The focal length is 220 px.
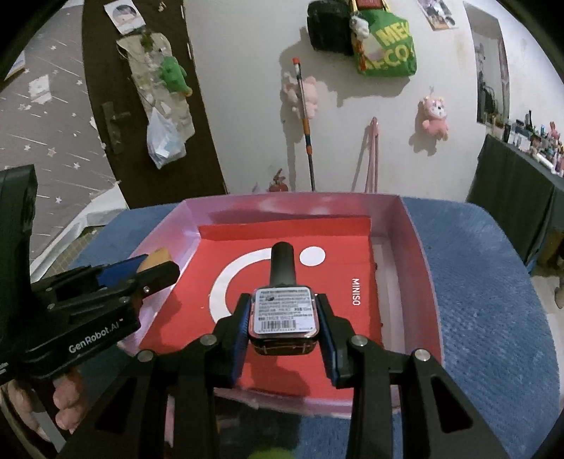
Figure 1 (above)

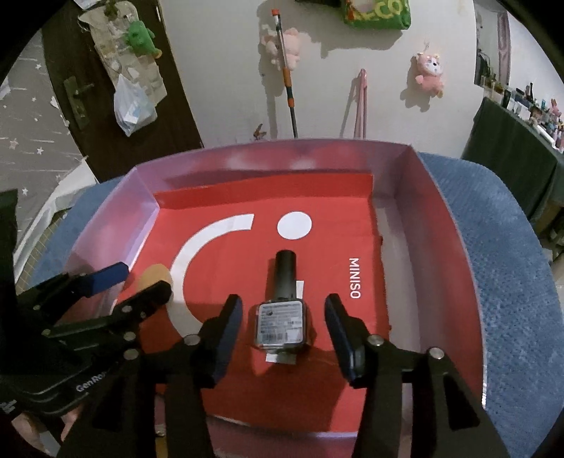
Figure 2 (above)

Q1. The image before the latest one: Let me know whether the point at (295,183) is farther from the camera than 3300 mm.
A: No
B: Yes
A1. A

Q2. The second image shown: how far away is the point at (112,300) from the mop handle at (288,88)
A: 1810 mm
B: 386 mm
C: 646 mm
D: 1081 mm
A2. D

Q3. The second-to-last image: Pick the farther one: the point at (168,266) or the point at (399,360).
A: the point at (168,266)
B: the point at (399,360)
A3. A

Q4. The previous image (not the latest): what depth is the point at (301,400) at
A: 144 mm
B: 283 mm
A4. A

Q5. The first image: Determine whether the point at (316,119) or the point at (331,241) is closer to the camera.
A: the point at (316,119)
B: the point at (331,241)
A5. B

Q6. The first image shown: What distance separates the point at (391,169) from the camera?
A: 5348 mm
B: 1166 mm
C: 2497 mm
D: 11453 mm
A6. B

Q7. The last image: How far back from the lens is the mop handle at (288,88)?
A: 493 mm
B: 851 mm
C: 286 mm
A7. B

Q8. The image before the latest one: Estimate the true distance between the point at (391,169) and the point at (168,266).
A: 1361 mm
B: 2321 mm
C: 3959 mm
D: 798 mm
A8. A

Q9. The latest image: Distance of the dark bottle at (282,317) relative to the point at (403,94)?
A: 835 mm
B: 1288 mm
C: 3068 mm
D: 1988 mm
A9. B

